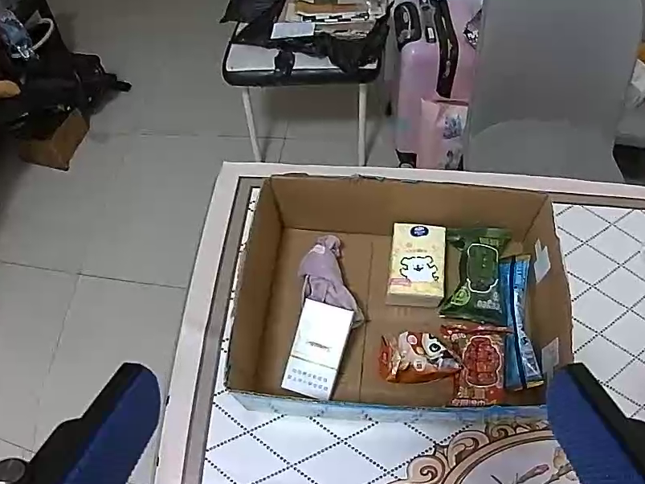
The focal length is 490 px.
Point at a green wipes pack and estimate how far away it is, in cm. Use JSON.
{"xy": [477, 271], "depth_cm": 55.1}
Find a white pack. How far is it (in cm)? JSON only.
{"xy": [320, 350], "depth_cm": 51.6}
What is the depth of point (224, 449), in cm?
49.9
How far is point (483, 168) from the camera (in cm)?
107.5
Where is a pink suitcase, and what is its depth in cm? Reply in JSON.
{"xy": [431, 64], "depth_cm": 122.7}
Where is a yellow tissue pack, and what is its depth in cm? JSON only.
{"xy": [415, 263], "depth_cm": 56.3}
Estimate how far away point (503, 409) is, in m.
0.411
